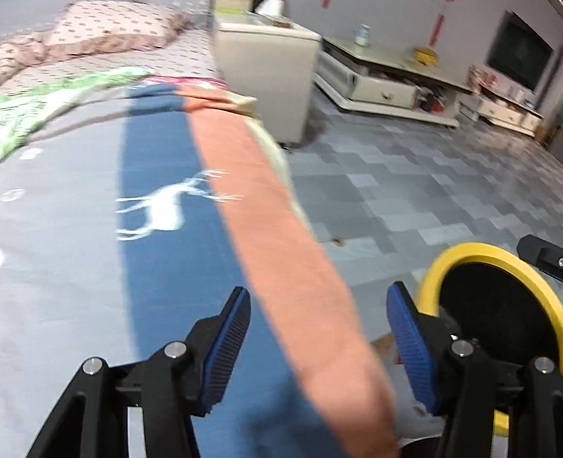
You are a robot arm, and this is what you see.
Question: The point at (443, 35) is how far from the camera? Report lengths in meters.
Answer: Its depth is about 2.234 m.

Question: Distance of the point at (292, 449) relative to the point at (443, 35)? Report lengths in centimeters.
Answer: It comes to 338.8 cm.

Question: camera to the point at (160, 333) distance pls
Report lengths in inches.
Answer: Roughly 9.6 in from the viewpoint.

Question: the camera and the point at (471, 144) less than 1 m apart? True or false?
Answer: false

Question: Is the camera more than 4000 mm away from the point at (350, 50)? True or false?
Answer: false

